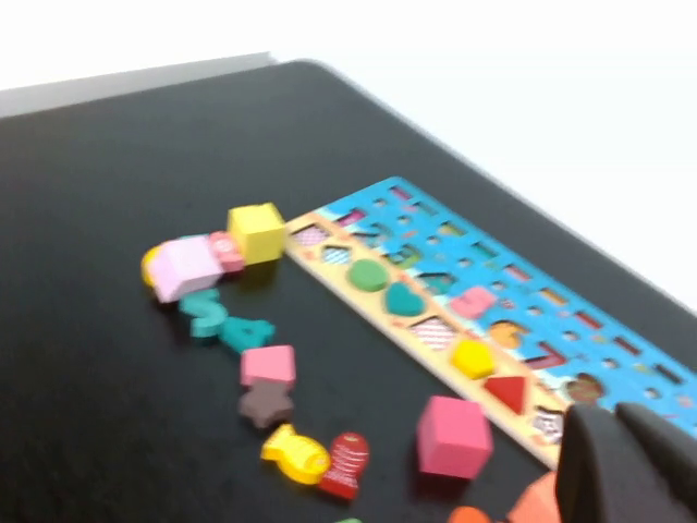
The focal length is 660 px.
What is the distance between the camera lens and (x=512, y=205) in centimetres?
67.9

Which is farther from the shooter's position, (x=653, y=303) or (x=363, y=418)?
(x=653, y=303)

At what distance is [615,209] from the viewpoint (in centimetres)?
63.0

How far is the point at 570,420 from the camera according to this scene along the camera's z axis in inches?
4.34

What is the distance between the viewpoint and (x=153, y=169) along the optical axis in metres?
0.619

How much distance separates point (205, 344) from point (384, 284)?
0.516 ft

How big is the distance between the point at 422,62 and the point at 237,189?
0.263 metres

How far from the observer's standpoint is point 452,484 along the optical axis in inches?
16.53

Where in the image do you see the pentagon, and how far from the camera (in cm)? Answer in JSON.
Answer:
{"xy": [472, 356], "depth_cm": 49.3}

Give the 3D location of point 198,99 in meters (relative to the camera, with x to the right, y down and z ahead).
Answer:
(-0.156, -0.188, 0.732)

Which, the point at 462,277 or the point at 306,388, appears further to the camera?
the point at 462,277

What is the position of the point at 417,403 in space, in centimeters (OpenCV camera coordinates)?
(5.5, 9.5, 46.5)

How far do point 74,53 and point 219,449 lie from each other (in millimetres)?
549

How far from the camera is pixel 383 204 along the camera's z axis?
632mm

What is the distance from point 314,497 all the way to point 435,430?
84mm

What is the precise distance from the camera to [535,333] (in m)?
0.532

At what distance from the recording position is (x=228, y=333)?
0.472 m

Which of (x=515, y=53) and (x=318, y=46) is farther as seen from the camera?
(x=318, y=46)
